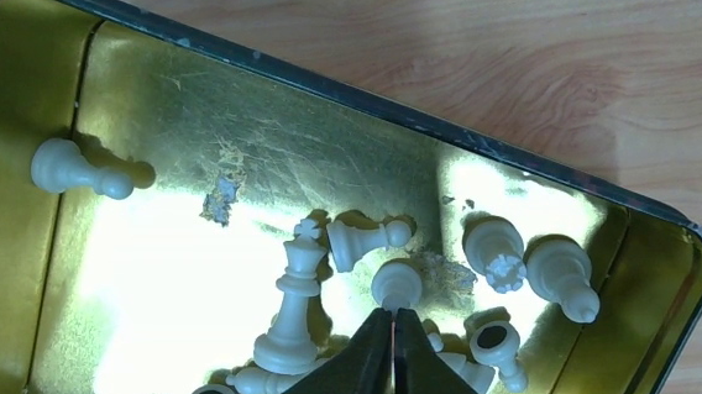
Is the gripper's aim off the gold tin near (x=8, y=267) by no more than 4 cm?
No
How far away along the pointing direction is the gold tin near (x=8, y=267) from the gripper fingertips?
0.01 m
